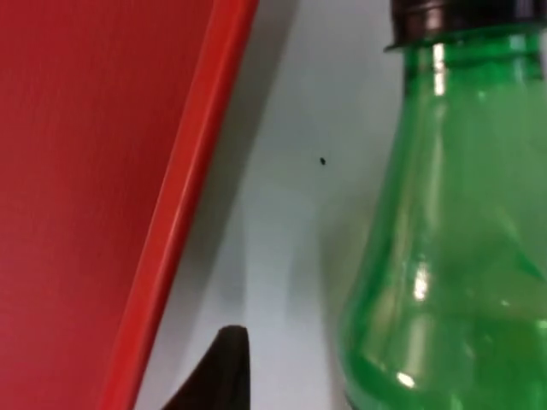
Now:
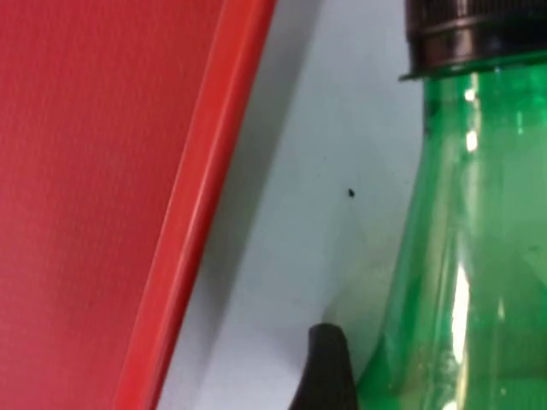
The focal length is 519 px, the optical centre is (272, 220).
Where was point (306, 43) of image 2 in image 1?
[286, 33]
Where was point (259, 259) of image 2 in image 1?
[244, 217]
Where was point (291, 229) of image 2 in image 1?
[272, 192]
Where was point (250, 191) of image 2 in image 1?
[238, 159]
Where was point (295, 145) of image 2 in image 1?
[276, 120]
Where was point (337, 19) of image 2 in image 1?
[312, 13]
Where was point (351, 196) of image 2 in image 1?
[323, 164]
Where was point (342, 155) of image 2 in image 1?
[316, 129]
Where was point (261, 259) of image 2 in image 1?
[246, 217]
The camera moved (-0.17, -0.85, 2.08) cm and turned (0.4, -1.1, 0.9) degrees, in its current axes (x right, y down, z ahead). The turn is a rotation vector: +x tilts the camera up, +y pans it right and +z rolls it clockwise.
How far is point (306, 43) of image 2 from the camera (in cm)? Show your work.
In image 1: (286, 33)
Lens distortion: small
Corrected for the turn = (286, 33) rotated by (-0.4, 1.1, -0.9) degrees = (293, 37)
Parallax in x = 293 - 306 = -13 px
Pixels from centre = 293 - 272 = 21 px
Depth = (focal length * move right - pixels from centre * move ahead) / parallax = (519 * (-0.17) - 21 * 2.08) / (-13) = (-88.23 - 43.68) / (-13) = -131.91 / (-13) = 10.1 cm
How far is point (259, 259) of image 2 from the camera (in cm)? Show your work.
In image 1: (244, 217)
Lens distortion: small
Corrected for the turn = (244, 217) rotated by (-0.4, 1.1, -0.9) degrees = (254, 221)
Parallax in y = 221 - 259 = -38 px
Pixels from centre = 221 - 220 = 1 px
Depth = (focal length * move down - pixels from centre * move ahead) / parallax = (519 * (-0.85) - 1 * 2.08) / (-38) = (-441.15 - 2.08) / (-38) = -443.23 / (-38) = 11.7 cm
